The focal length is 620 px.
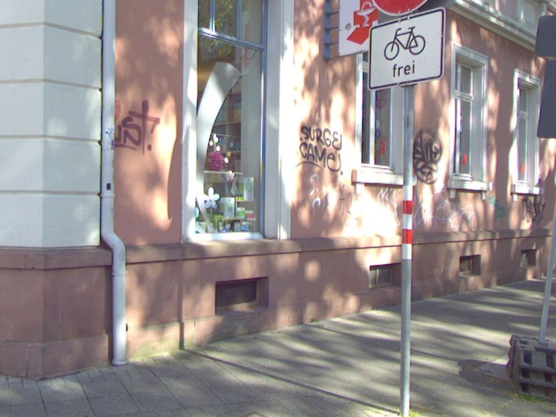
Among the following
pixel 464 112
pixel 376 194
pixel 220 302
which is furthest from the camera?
pixel 464 112

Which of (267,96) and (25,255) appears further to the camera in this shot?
(267,96)

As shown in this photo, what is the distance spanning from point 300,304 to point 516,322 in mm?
2653

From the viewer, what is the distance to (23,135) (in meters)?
4.38

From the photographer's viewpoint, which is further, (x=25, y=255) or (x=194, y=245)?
(x=194, y=245)

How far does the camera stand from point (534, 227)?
12.0 m

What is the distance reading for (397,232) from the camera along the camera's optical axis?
8.36 meters

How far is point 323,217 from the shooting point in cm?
715

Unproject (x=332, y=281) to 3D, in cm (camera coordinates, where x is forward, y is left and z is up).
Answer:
(721, -60, -79)

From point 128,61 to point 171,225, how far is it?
141 centimetres

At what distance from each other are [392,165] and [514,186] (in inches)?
152

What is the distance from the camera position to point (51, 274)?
4370 mm

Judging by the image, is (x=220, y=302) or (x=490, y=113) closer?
(x=220, y=302)

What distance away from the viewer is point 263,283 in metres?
6.46

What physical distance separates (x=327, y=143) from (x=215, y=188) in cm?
142

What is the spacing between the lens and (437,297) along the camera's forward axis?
8.87 m

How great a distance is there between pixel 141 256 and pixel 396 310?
150 inches

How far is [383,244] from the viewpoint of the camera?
26.4 ft

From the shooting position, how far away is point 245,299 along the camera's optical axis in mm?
6516

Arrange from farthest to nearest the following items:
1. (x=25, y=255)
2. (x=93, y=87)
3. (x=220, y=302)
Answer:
(x=220, y=302) > (x=93, y=87) > (x=25, y=255)

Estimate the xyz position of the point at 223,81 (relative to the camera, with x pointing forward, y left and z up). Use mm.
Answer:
(6193, 558, 1230)

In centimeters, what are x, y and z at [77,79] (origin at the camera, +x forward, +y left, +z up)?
(455, 153, 95)

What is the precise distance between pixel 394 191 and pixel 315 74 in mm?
2104
